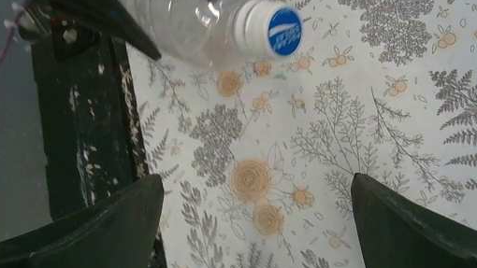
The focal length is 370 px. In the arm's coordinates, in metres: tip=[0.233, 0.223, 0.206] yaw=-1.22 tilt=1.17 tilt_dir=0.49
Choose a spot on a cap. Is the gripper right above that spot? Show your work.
Cap: pixel (267, 32)
Going straight down, the gripper lands at: (326, 213)
Gap right in the picture ≈ -0.001 m
Gap up in the picture ≈ 0.077 m
Picture right, in the arm's axes = (cos(yaw), sin(yaw)) = (cos(-1.22), sin(-1.22)) = (0.344, -0.939)
Picture up, in the arm's axes = (-sin(yaw), cos(yaw)) = (0.939, 0.344)
Move = gap right · picture right + gap up · picture up = -0.001 · (0.344, -0.939) + 0.077 · (0.939, 0.344) = (0.072, 0.027) m
Goal = tip + move = (0.233, 0.223) + (0.072, 0.027) = (0.305, 0.250) m
Distance to move = √(0.072² + 0.027²) = 0.077 m
Lined up (within 0.02 m)? 0.077 ≥ 0.02, so no
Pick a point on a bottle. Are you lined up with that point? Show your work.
Bottle: pixel (205, 18)
Going straight down, the gripper lands at: (326, 213)
Gap right in the picture ≈ -0.042 m
Gap up in the picture ≈ 0.101 m
Picture right, in the arm's axes = (cos(yaw), sin(yaw)) = (cos(-1.22), sin(-1.22)) = (0.344, -0.939)
Picture up, in the arm's axes = (-sin(yaw), cos(yaw)) = (0.939, 0.344)
Move = gap right · picture right + gap up · picture up = -0.042 · (0.344, -0.939) + 0.101 · (0.939, 0.344) = (0.080, 0.074) m
Goal = tip + move = (0.233, 0.223) + (0.080, 0.074) = (0.313, 0.297) m
Distance to move = √(0.080² + 0.074²) = 0.109 m
Lined up (within 0.02 m)? 0.109 ≥ 0.02, so no
